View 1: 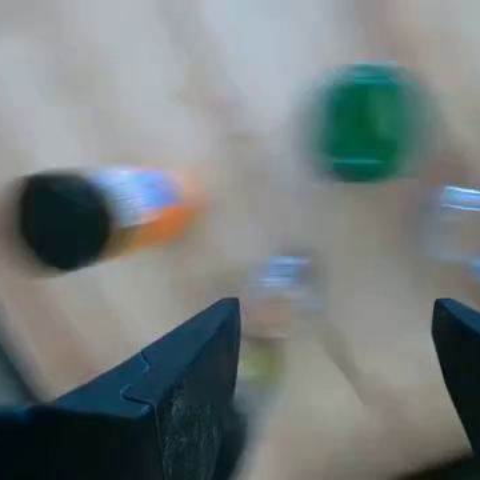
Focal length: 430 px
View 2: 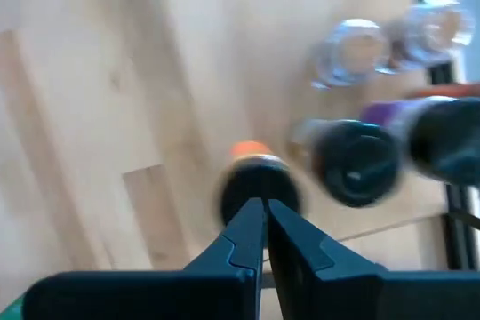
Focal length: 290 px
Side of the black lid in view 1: left.
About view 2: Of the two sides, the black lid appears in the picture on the right.
